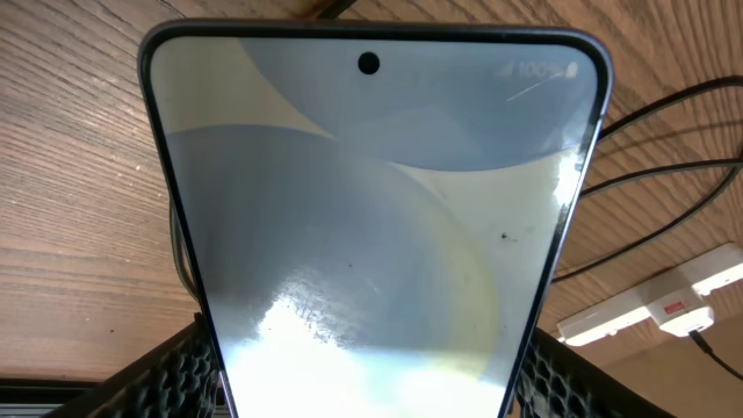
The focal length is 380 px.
If the gripper moves left in the camera's view, relative to the white adapter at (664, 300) is it heading away from it or toward it?
Answer:
Away from it
If a level laser beam moves downward across the image from its top, which of the white adapter or the phone does it cross first?
Answer:
The phone
If grasping right here misses the white adapter, should the retry be further to the right or left in the camera view?
Answer:
Right
Rebuilding this photo as paper cutout layers, should the phone be placed in front of the white adapter?
Answer:
Yes
